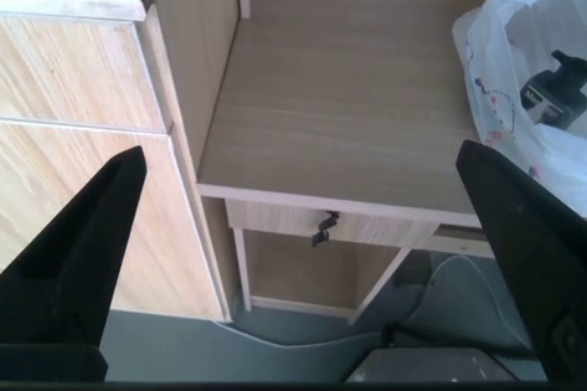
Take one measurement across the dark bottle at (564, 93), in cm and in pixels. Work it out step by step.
Real size: about 6.1 cm
Edge pixels: (541, 73), (584, 111)
Size in the image = sqrt((584 - 541)^2 + (111 - 73)^2) = 57 px
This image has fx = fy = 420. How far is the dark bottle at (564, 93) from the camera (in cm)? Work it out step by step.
Distance = focal length * real size / size in the image = 420 * 6.1 / 57 = 44.9 cm
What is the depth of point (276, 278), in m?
1.06
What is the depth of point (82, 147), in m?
0.45
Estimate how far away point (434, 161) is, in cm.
53.3
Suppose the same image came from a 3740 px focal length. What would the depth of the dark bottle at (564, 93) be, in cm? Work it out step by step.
Distance = focal length * real size / size in the image = 3740 * 6.1 / 57 = 400.2 cm
